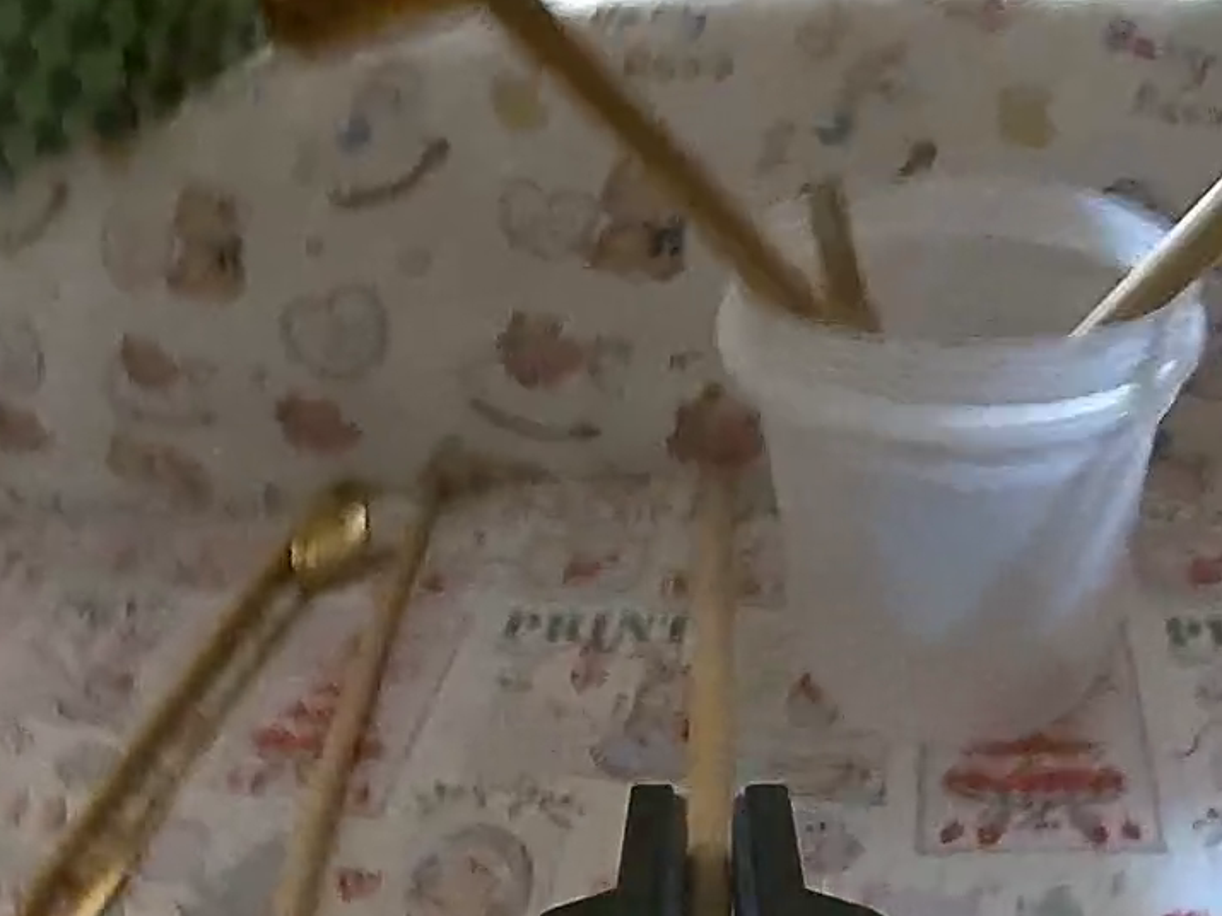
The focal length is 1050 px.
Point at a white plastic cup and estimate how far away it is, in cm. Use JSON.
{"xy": [956, 504], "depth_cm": 18.5}
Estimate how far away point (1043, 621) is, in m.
0.209
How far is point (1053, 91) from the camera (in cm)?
24.3
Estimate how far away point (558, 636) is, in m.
0.279
